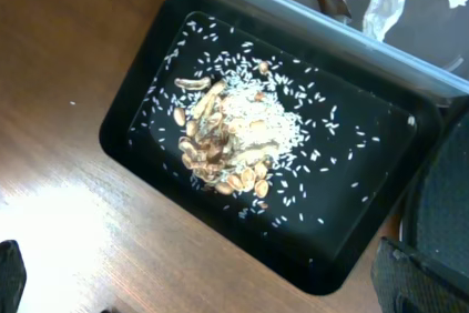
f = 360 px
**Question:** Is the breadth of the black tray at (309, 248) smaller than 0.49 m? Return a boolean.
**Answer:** True

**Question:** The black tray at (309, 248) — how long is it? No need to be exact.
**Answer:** 0.28 m.

